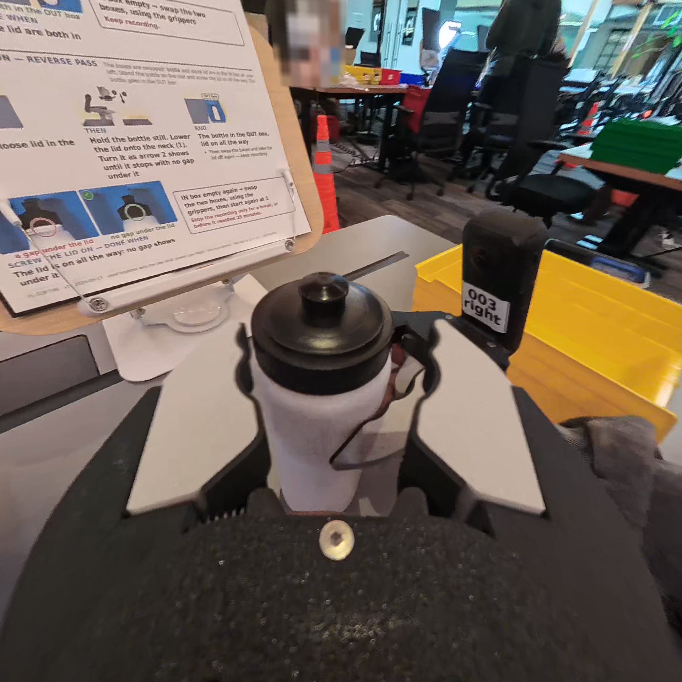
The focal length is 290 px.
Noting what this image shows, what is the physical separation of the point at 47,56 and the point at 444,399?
0.367m

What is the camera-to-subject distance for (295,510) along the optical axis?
0.807 feet

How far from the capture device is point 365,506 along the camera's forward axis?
10.36 inches

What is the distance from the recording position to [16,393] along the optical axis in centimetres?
32.2

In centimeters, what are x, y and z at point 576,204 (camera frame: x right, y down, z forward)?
(134.6, -77.9, 163.7)

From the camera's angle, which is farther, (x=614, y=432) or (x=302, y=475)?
(x=614, y=432)

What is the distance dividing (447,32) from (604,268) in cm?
358.6

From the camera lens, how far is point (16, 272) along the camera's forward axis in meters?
0.218

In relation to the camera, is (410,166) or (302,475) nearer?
(302,475)

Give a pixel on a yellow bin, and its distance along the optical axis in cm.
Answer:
(590, 332), 42.3 cm

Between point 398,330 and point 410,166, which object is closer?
point 398,330

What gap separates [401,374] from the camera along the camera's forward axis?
0.217m

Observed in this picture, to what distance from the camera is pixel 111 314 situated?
0.256 meters

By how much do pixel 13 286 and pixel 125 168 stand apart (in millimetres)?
129

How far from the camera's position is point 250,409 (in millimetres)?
79

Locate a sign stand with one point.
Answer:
[155, 166]

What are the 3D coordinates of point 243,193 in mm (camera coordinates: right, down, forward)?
(-106, -161, 312)

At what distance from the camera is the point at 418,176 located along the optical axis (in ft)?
10.652

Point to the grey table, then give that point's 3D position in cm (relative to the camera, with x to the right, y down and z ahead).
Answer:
(55, 461), at (-27.3, 11.5, 27.4)

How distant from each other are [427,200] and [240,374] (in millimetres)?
3112
